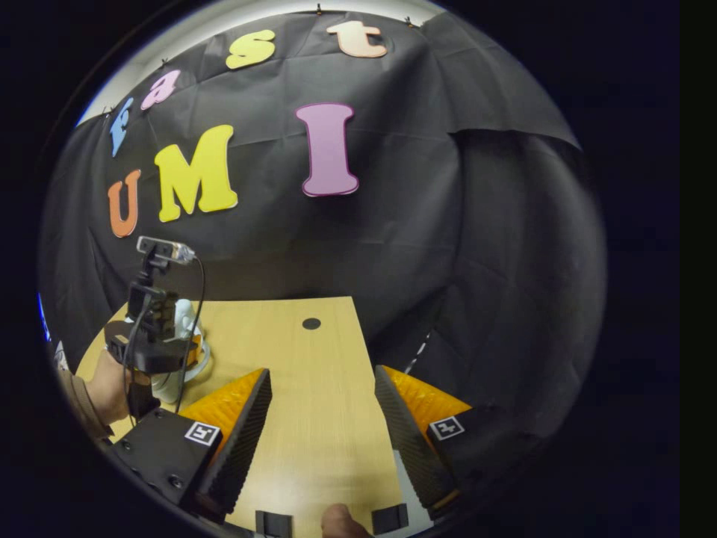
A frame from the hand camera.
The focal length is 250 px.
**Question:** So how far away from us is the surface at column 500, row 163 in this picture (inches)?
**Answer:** 22.9 in.

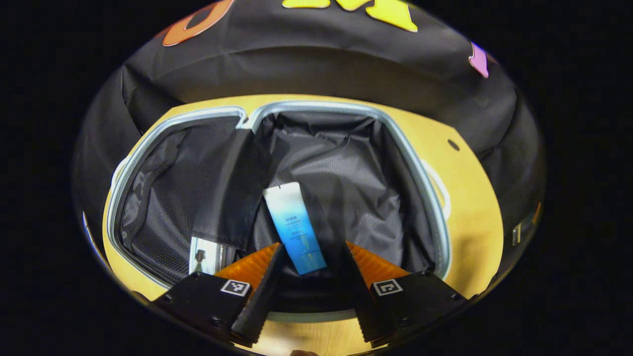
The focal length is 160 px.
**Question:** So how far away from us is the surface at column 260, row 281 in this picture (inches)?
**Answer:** 2.8 in.

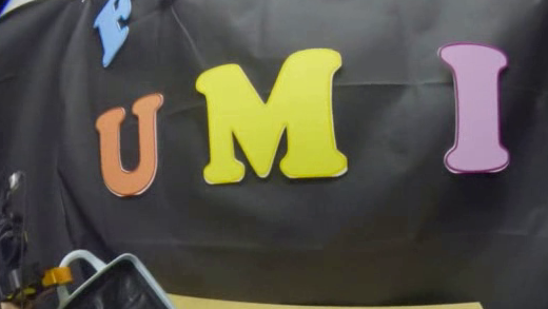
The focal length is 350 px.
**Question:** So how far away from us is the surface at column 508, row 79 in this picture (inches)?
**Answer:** 25.2 in.

